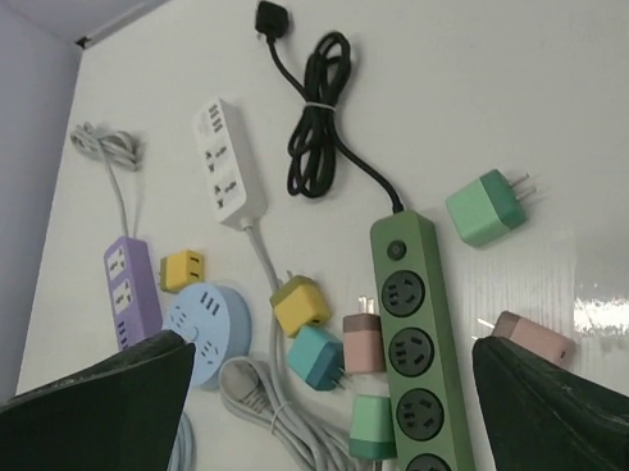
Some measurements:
Q: Swiping the green plug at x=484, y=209 toward the gripper: right or left, from the camera's view?
A: Left
Q: Suppose the right side of the image were blacked out. Would the green power strip be hidden?
A: Yes
Q: Would turning the camera to the left make the green power strip drift toward the edge of the frame?
A: Yes
Q: To set a sponge in the same half of the image as the green plug, should the robot put it in the right or left half?
A: Right
